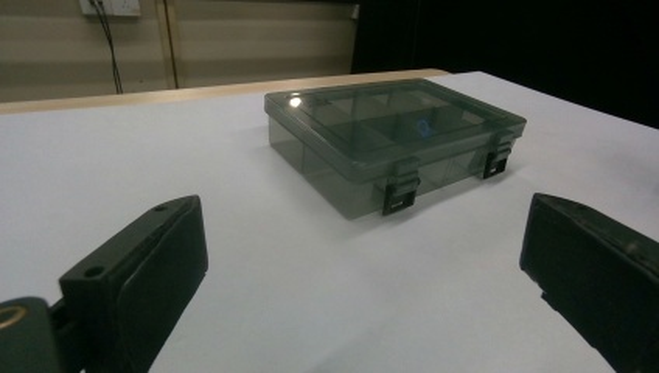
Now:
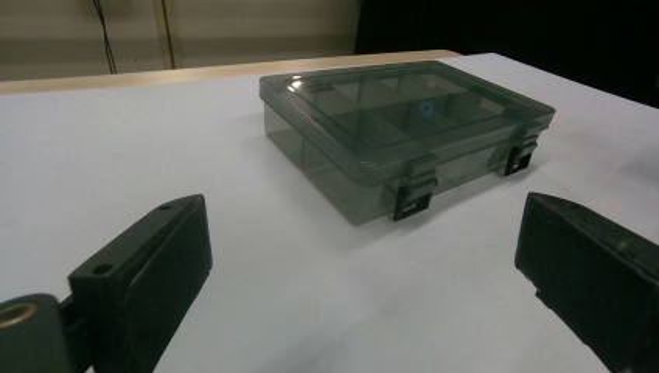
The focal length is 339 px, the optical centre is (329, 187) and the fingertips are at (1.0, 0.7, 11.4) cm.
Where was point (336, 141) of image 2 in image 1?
[332, 147]
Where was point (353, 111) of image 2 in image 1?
[348, 122]
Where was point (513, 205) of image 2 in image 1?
[491, 204]
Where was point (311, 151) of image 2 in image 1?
[311, 157]
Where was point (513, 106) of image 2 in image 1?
[490, 117]
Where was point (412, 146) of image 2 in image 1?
[398, 150]
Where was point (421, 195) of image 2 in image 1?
[406, 192]
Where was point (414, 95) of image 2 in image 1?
[402, 108]
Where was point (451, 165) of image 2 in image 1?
[433, 167]
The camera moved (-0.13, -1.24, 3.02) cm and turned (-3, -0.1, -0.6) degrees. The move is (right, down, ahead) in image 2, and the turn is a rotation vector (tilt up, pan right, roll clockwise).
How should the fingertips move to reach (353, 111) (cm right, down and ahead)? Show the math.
In image 1: (348, 122)
Lens distortion: small
Corrected for the turn = (348, 122) rotated by (3, 0.1, 0.6) degrees = (350, 104)
Disparity in y = 104 − 111 = -7 px, too small to triangulate
Depth ≈ 23.1 cm
Right of the camera = (x − centre x) × depth / focal length = (353 − 329) × 23.1 / 339 = 1.6 cm
Down from the camera = (y − centre y) × depth / focal length = (111 − 187) × 23.1 / 339 = -5.2 cm
Offset = (right, down, depth) − fingertips = (1.6, -5.2, 23.1) − (1.0, 0.7, 11.4) = (0.6, -5.9, 11.7) cm
Between the fingers? no
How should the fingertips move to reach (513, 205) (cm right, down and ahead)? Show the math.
In image 1: (491, 204)
Lens distortion: small
Corrected for the turn = (491, 204) rotated by (3, 0.1, 0.6) degrees = (491, 188)
Disparity in x = 491 − 513 = -22 px
Pixels from centre = 491 − 329 = 162 px
Depth = (focal length × move right − pixels from centre × move ahead) / disparity = (339 × (-0.13) − 162 × 3.02) / (-22) = (-44.07 − 489.24) / (-22) = -533.31 / (-22) = 24.2 cm
Right of the camera = (x − centre x) × depth / focal length = (513 − 329) × 24.2 / 339 = 13.1 cm
Down from the camera = (y − centre y) × depth / focal length = (205 − 187) × 24.2 / 339 = 1.3 cm
Offset = (right, down, depth) − fingertips = (13.1, 1.3, 24.2) − (1.0, 0.7, 11.4) = (12.1, 0.6, 12.8) cm
Between the fingers? no
